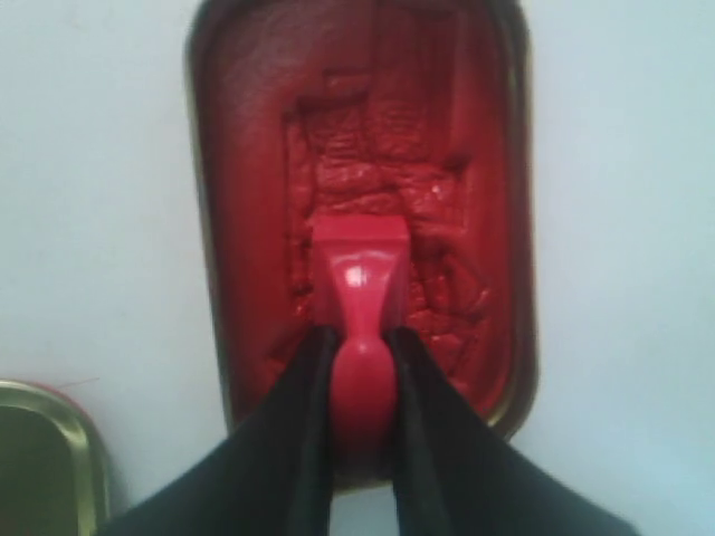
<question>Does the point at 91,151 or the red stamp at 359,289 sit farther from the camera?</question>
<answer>Between the red stamp at 359,289 and the point at 91,151, the one that lies farther from the camera is the point at 91,151.</answer>
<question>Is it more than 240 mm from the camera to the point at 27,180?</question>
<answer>Nope</answer>
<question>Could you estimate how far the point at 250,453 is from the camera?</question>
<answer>The distance between the camera and the point at 250,453 comes out to 76 mm.</answer>
